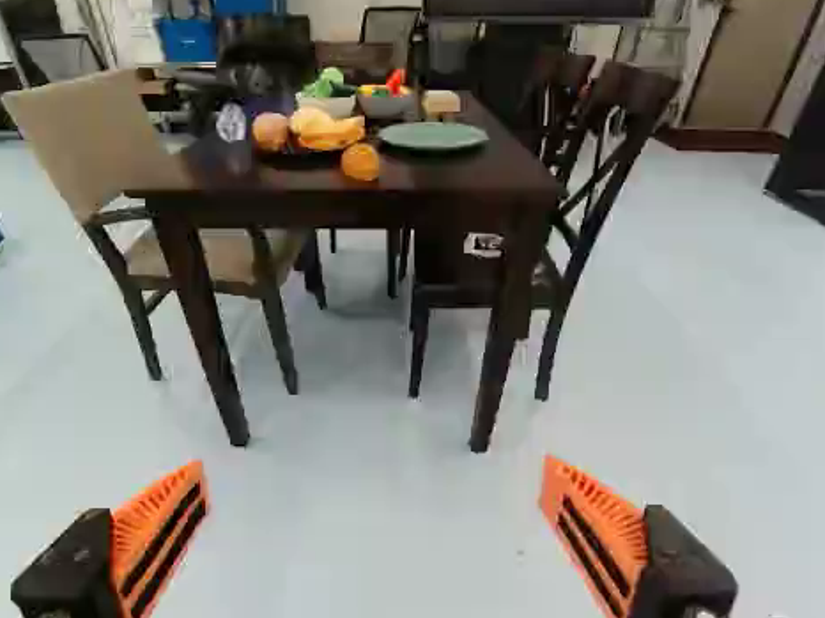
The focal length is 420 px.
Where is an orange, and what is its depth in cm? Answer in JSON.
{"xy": [360, 162], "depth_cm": 74.7}
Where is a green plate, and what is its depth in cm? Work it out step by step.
Location: (436, 135)
Endpoints: (379, 137), (487, 137)
Size in pixels = 487 - 379 = 108 px
Physical size ≈ 25.0 cm
Distance = focal length · physical size / size in pixels = 420 · 25.0 / 108 = 97.2 cm
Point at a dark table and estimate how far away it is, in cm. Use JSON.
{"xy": [323, 208], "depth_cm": 74.3}
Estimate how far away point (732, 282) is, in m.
1.950
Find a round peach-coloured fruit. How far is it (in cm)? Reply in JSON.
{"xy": [268, 131], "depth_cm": 89.1}
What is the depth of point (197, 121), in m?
2.968
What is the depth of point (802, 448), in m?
1.197
